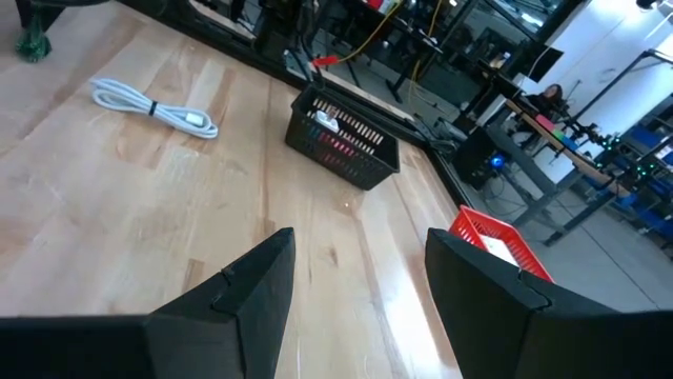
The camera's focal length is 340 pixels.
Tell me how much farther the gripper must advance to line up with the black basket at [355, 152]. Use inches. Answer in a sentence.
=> The black basket at [355, 152] lies ahead of the gripper tips, along the gripper axis, by 12.3 in.
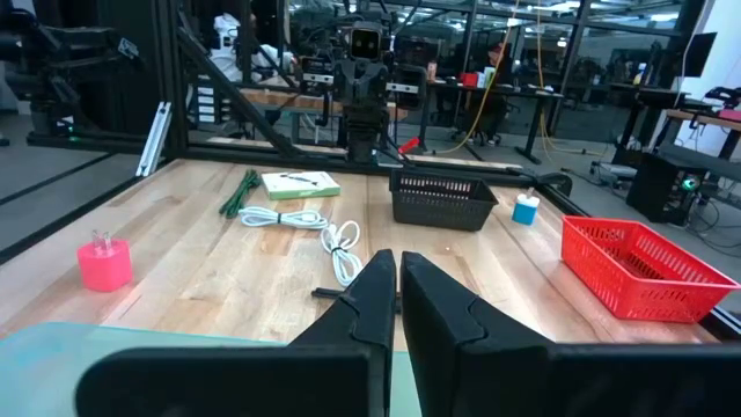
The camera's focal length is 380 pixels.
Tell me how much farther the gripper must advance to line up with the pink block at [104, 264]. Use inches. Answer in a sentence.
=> The pink block at [104, 264] lies ahead of the gripper tips, along the gripper axis, by 8.1 in.
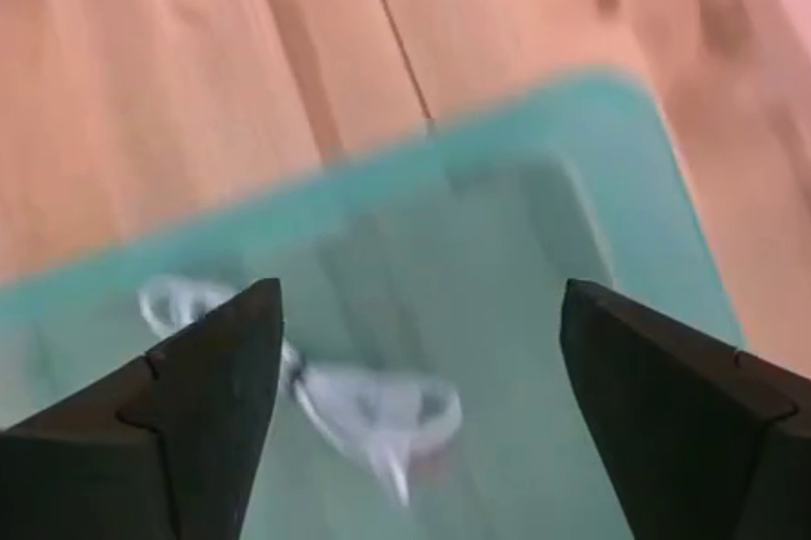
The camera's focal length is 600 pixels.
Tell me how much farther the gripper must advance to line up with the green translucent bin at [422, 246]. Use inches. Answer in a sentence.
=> The green translucent bin at [422, 246] lies ahead of the gripper tips, along the gripper axis, by 4.6 in.
